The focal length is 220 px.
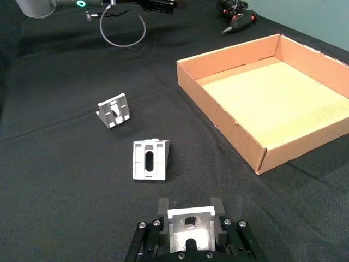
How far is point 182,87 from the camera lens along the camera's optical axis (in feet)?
1.113

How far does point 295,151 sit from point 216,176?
0.086m

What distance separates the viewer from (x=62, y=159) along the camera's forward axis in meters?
0.252

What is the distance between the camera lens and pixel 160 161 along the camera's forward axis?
8.73 inches

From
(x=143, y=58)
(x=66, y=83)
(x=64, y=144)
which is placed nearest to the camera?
(x=64, y=144)

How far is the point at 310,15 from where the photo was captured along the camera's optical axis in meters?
0.671

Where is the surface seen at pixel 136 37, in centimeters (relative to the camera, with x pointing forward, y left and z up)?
(49.9, 8.7, 21.9)

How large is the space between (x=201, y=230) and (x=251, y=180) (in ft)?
0.296

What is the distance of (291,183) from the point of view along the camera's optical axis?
0.705ft

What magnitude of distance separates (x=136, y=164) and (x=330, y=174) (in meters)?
0.201

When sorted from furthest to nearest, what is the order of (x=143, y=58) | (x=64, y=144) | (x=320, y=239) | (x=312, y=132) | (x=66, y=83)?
(x=143, y=58) > (x=66, y=83) > (x=64, y=144) > (x=312, y=132) > (x=320, y=239)

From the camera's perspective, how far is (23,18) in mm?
632

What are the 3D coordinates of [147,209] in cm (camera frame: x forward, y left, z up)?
(20.3, 2.5, -7.4)

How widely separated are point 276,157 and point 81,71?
36.2 cm

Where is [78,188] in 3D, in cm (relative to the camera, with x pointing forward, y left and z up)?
(22.4, 10.0, -6.0)

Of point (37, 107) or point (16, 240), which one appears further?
point (37, 107)

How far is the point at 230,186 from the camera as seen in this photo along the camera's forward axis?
21.6 cm

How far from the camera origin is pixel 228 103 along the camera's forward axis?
30.9 cm

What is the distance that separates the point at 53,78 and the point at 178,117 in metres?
0.257

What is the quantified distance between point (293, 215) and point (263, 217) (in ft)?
0.088

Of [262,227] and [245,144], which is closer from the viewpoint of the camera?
[262,227]

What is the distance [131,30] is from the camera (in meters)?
0.529

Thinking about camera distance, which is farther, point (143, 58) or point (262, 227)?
point (143, 58)
